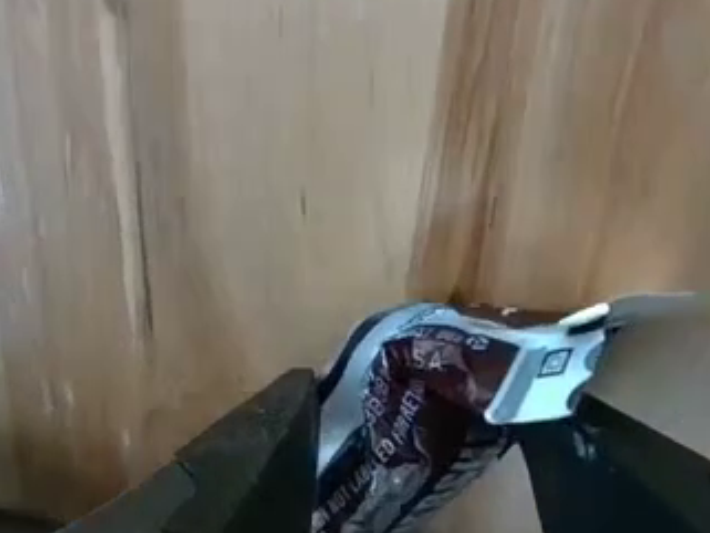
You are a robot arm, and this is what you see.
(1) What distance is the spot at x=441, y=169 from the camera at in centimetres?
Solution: 9.3 centimetres
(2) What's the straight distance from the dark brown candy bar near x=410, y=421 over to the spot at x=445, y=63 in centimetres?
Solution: 4.5 centimetres
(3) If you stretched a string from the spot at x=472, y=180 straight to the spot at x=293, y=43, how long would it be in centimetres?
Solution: 2.8 centimetres
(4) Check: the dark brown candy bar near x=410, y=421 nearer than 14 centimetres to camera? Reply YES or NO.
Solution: YES
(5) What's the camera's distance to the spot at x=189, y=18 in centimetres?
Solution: 9.1 centimetres
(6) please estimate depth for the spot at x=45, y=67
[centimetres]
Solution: 9.9 centimetres
